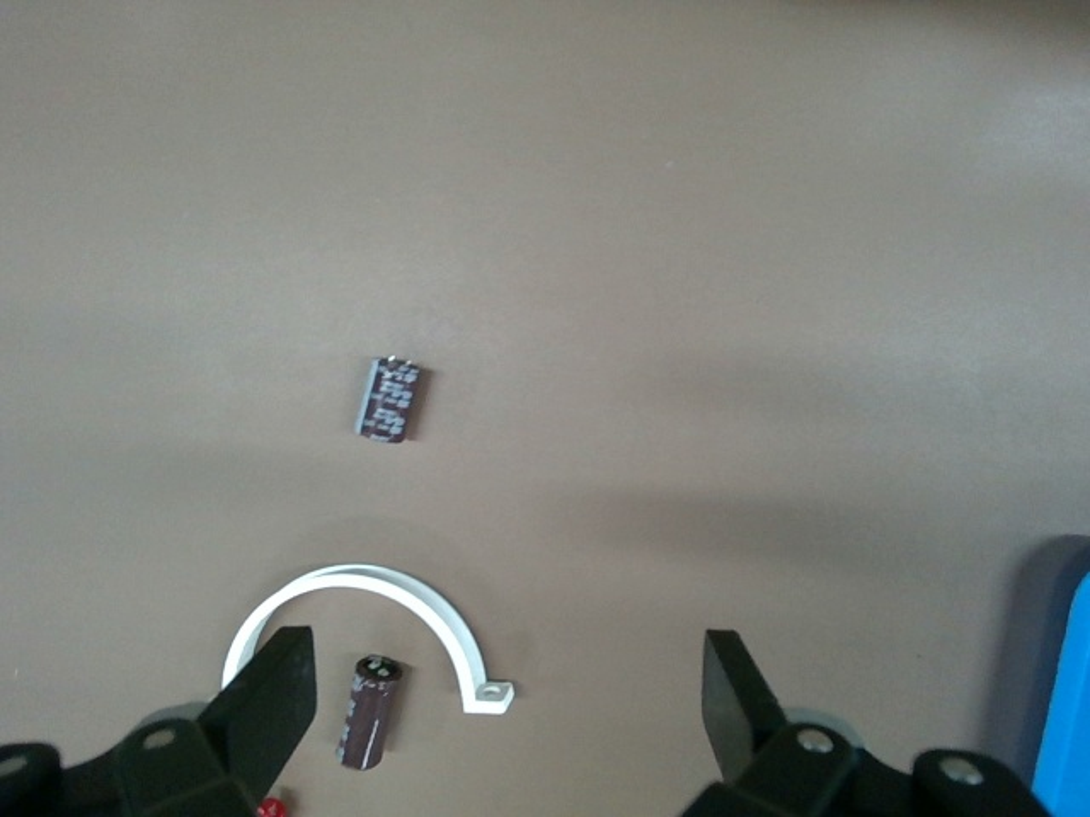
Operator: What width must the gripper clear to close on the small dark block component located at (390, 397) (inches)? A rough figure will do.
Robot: 1 inch.
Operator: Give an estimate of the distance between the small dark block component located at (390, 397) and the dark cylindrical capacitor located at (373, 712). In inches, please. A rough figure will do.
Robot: 8 inches.
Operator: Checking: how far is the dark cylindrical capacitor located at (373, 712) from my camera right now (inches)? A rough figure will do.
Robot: 16 inches.
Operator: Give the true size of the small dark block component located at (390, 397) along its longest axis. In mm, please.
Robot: 50 millimeters.
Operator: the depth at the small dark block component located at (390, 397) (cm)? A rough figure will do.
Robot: 39 centimeters.
